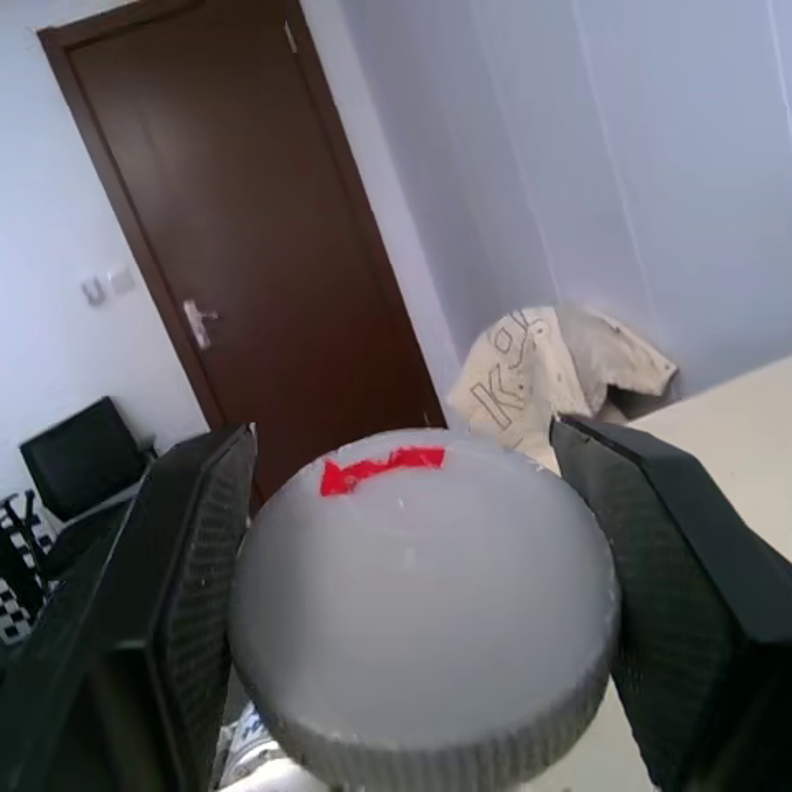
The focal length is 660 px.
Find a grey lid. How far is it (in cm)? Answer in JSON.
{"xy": [424, 619], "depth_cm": 7.1}
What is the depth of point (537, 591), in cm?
7.4
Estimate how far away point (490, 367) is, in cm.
158.7
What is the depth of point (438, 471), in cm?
8.6
